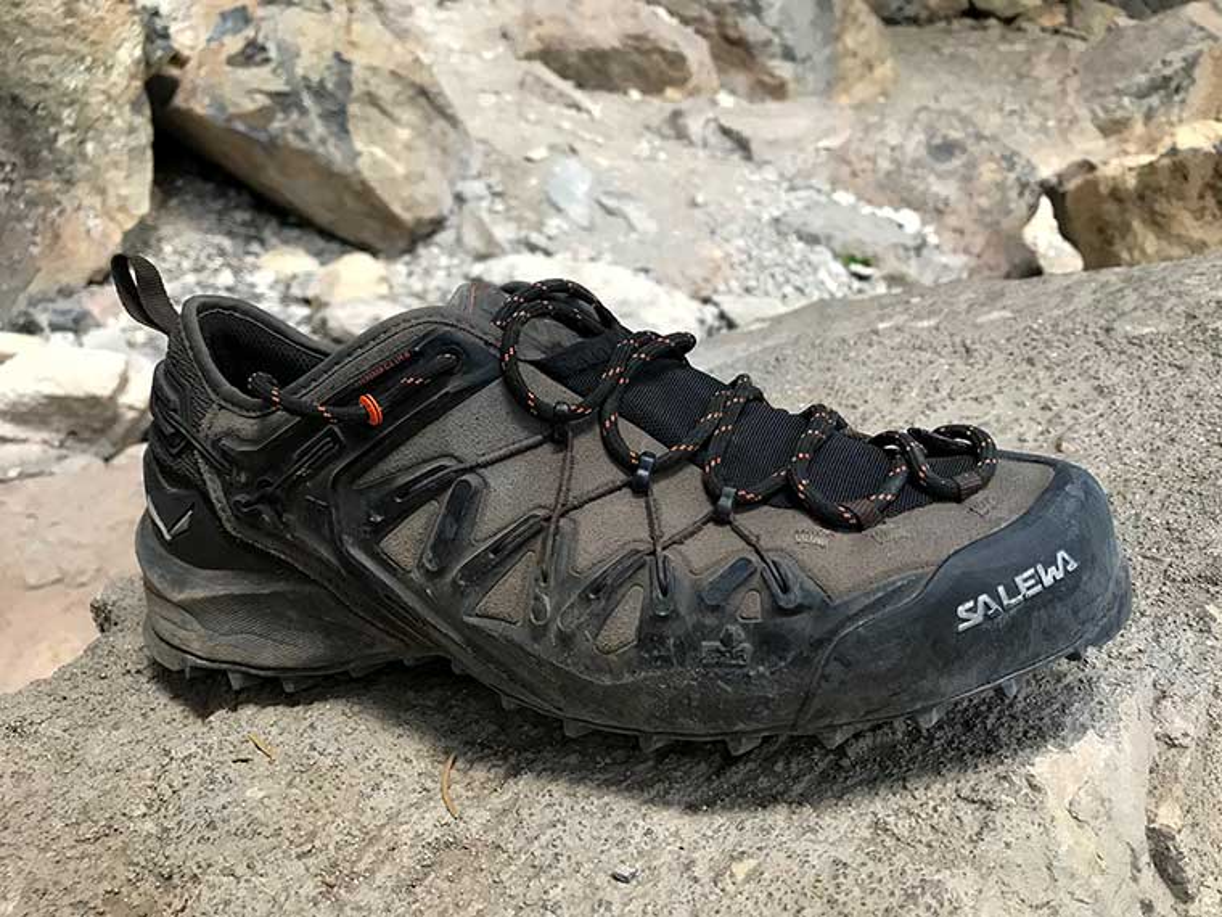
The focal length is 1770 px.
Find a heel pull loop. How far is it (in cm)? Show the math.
Position in the image: (143, 293)
Opposite edges: (116, 254), (172, 333)
Size in pixels = √((172 − 116)² + (333 − 254)²) = 97 px
Physical size ≈ 3.0 cm
Distance = focal length × physical size / size in pixels = 1770 × 3.0 / 97 = 54.7 cm
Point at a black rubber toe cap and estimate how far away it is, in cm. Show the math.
Position in the image: (983, 612)
Opposite edges: (796, 724), (1115, 534)
Size in pixels = √((1115 − 796)² + (724 − 534)²) = 371 px
Physical size ≈ 9.9 cm
Distance = focal length × physical size / size in pixels = 1770 × 9.9 / 371 = 47.2 cm
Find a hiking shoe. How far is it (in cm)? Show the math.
Position in the image: (587, 523)
Opposite edges: (145, 459), (1126, 604)
Size in pixels = √((1126 − 145)² + (604 − 459)²) = 992 px
Physical size ≈ 28.4 cm
Distance = focal length × physical size / size in pixels = 1770 × 28.4 / 992 = 50.7 cm
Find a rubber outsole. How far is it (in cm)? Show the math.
Position in the image: (652, 740)
Opposite edges: (169, 668), (1126, 620)
Size in pixels = √((1126 − 169)² + (668 − 620)²) = 958 px
Physical size ≈ 28.6 cm
Distance = focal length × physical size / size in pixels = 1770 × 28.6 / 958 = 52.8 cm
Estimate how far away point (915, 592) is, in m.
0.474
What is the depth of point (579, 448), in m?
0.514
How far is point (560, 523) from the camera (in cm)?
50.6
